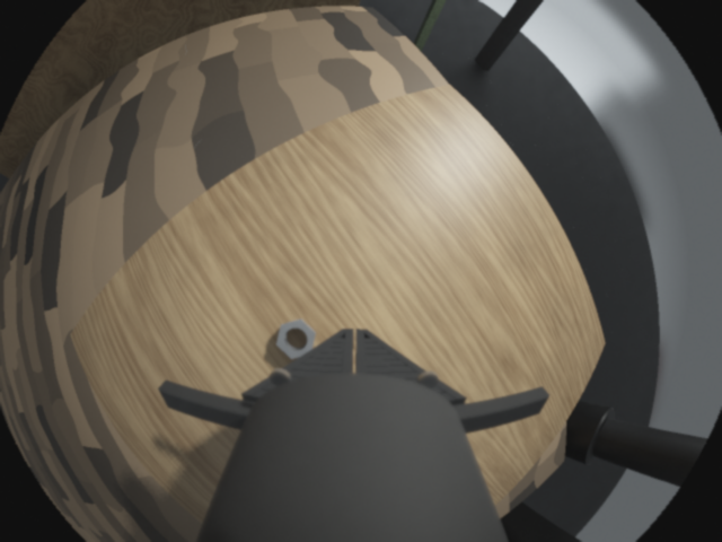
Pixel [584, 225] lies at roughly 110.9 centimeters from the camera.
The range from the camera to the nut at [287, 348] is 11.9 centimeters.
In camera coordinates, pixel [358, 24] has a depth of 19.7 centimeters.
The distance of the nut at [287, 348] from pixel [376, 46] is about 31.2 centimeters.
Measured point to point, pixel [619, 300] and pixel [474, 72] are 212.1 centimeters apart.
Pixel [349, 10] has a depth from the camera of 20.5 centimeters.
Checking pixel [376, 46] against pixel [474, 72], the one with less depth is pixel [376, 46].
